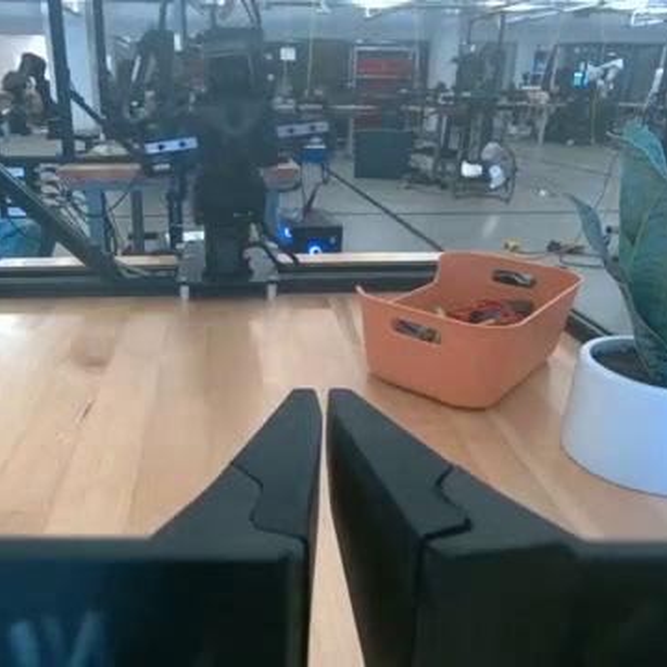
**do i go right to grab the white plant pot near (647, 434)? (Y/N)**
Y

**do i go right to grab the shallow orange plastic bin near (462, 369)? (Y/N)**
Y

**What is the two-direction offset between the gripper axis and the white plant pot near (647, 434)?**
Move the gripper 22.8cm to the right and 13.3cm down.

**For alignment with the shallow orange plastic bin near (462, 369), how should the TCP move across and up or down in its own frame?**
Shift 14.8cm to the right and 13.9cm down.

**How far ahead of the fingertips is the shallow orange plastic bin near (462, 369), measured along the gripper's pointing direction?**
33.7cm from the fingertips.

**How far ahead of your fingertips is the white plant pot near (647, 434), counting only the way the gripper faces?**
Something like 22.7cm.

